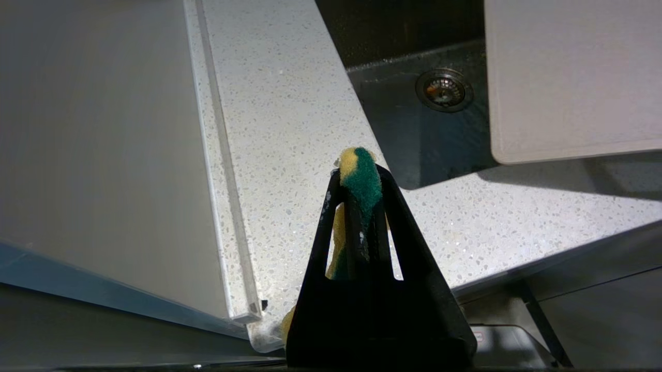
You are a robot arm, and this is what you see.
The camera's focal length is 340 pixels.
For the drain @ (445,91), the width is 12 cm.
